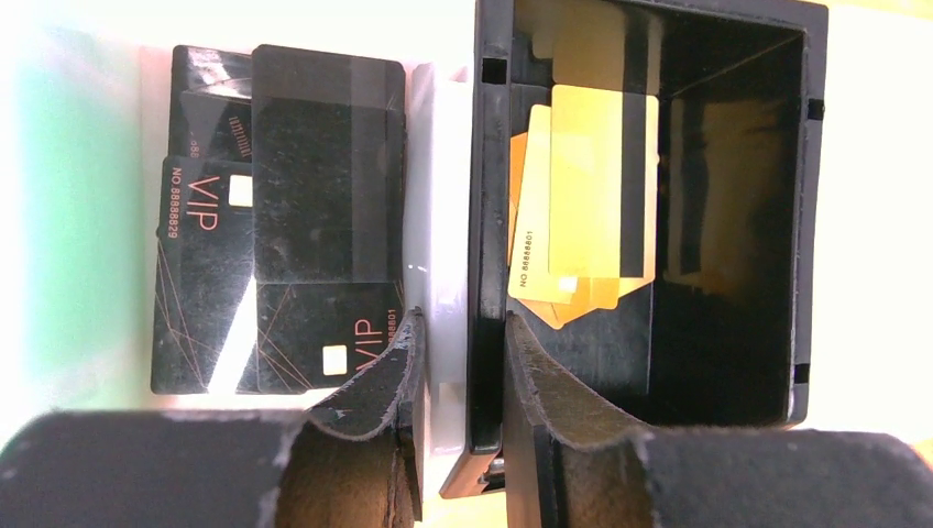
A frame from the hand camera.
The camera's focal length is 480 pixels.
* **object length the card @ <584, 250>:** 0.083m.
